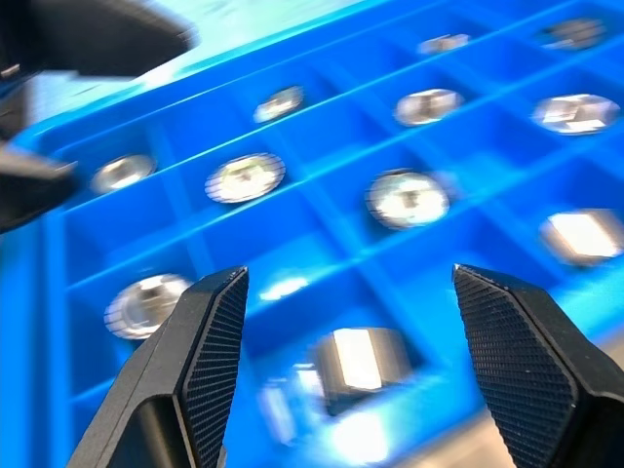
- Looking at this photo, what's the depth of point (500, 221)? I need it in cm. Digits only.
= 15.2
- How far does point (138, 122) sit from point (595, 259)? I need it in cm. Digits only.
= 22.7
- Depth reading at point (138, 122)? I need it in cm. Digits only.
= 21.4
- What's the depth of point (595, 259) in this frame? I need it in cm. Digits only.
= 14.0
